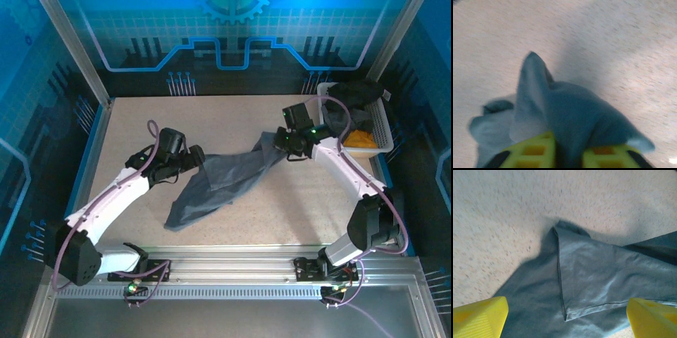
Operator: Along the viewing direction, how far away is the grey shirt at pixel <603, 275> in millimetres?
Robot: ~253 mm
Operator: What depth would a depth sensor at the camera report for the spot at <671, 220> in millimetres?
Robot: ~453 mm
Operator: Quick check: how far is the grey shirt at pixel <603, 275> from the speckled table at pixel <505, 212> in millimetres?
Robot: ~212 mm
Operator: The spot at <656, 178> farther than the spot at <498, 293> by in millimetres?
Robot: ~211 mm
